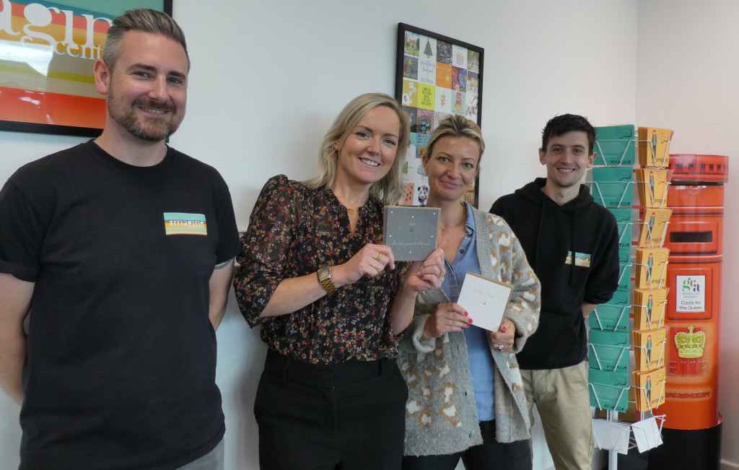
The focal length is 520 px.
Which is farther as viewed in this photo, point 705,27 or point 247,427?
point 705,27

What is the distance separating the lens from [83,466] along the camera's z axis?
3.80 feet

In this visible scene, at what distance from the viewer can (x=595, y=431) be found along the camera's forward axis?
2965 millimetres

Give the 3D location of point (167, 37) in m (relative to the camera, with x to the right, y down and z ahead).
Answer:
(-0.48, -0.47, 1.24)

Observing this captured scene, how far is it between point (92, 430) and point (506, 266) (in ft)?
4.67

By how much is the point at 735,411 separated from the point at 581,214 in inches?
87.7

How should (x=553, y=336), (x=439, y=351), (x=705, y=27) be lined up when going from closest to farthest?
1. (x=439, y=351)
2. (x=553, y=336)
3. (x=705, y=27)

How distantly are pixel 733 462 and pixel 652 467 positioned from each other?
2.31 feet

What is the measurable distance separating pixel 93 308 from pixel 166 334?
171 millimetres

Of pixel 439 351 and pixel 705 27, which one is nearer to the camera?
pixel 439 351

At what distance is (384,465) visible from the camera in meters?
1.63

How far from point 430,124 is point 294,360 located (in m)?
1.36

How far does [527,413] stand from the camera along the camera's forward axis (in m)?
1.83

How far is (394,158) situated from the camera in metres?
1.74

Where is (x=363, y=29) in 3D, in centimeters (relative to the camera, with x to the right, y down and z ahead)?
(-3, -85, 218)

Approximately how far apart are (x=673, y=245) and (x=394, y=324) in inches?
93.3

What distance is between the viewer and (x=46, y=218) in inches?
44.9

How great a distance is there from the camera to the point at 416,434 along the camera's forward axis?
1.79m

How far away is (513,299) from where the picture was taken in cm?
200

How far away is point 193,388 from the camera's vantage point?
1.31 meters

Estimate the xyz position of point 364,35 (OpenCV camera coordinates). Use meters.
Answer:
(-0.02, -0.83, 2.18)

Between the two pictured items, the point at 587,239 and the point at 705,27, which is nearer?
the point at 587,239

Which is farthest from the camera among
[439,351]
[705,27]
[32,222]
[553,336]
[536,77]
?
[705,27]
